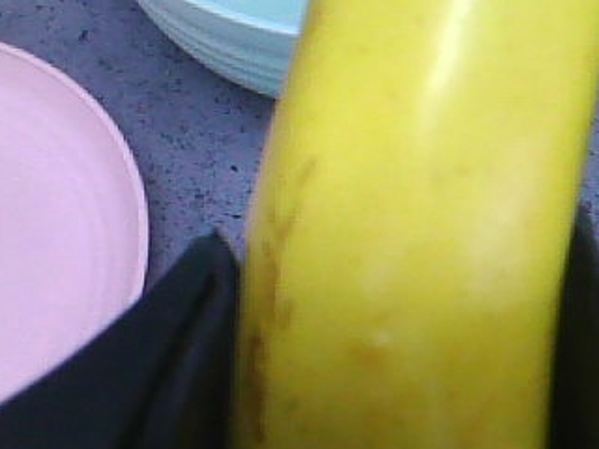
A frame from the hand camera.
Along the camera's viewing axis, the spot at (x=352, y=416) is 0.100 m out.
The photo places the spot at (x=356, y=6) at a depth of 0.102 m.
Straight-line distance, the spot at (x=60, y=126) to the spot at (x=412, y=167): 0.278 m.
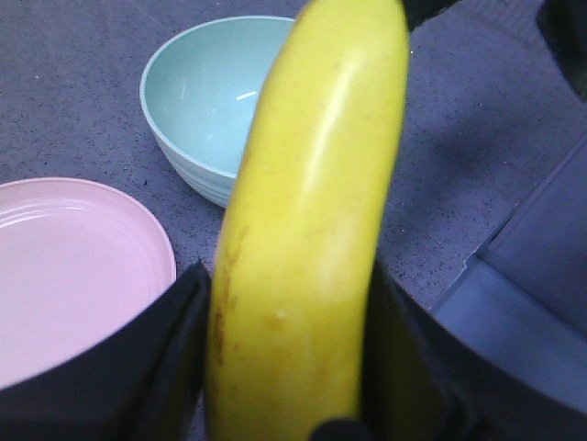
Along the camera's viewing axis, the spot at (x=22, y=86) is 0.461 m out.
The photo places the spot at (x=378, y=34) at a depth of 0.107 m.
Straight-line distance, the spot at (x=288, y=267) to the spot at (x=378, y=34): 0.058 m.
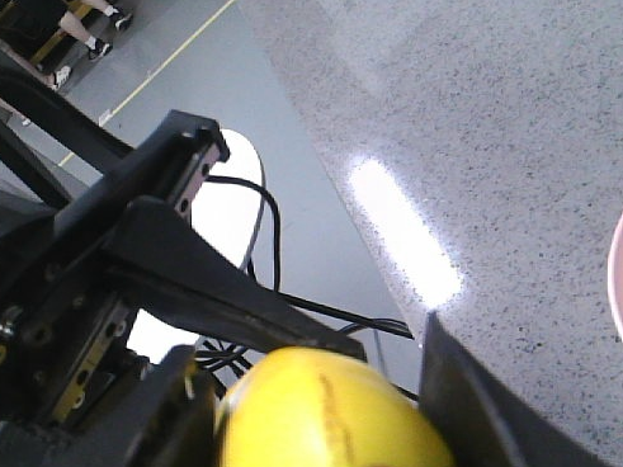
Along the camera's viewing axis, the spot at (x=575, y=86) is 0.451 m out.
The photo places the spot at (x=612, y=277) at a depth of 0.328 m.
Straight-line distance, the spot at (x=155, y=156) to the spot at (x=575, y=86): 0.358 m.
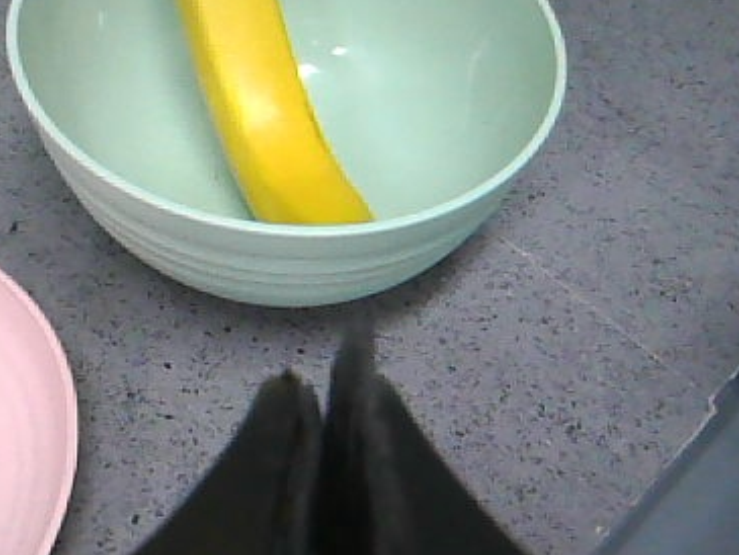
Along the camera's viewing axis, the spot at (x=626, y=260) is 0.427 m out.
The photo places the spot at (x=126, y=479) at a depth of 0.338 m.
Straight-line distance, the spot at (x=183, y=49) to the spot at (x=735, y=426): 0.273 m.
